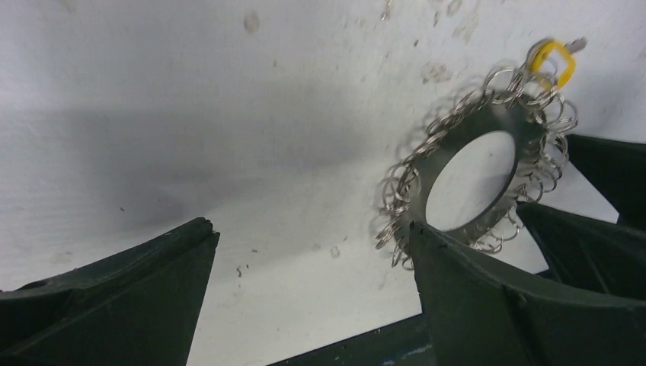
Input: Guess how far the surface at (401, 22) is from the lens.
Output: 15.1 cm
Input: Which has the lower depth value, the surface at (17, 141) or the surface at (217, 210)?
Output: the surface at (17, 141)
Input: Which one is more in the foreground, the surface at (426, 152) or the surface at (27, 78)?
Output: the surface at (27, 78)
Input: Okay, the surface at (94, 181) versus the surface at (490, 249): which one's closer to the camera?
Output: the surface at (94, 181)
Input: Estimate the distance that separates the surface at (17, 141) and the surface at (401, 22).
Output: 15.9 cm
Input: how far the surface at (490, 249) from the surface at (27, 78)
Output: 34.5 cm
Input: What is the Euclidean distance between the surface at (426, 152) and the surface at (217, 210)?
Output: 12.7 cm
